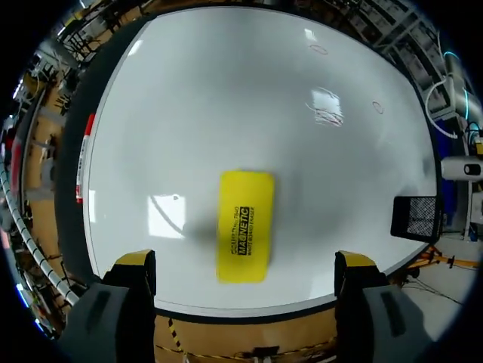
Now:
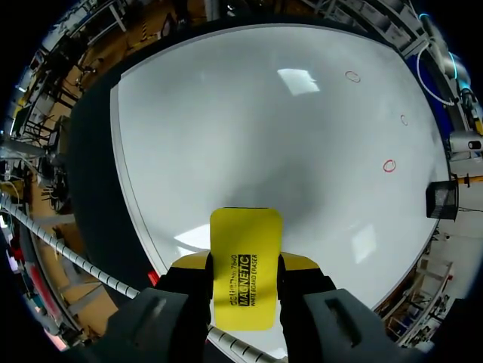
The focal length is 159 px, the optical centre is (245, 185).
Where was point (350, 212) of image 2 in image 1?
[245, 116]
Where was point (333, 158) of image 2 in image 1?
[248, 73]
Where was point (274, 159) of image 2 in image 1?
[199, 62]
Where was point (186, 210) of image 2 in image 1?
[136, 78]
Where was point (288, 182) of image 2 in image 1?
[199, 74]
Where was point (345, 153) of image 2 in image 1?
[263, 75]
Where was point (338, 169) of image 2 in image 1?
[248, 81]
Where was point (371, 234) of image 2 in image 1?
[272, 161]
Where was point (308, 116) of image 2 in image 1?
[243, 49]
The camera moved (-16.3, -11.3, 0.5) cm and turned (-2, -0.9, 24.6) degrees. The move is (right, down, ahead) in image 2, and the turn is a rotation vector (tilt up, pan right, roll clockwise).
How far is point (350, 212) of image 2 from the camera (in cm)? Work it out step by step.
Match in image 1: (245, 116)
Lens distortion: too large to triangulate
Depth by eye ≈ 16.5 cm
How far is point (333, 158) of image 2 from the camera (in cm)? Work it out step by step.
Match in image 1: (248, 73)
Lens distortion: too large to triangulate
Depth by eye ≈ 16.7 cm
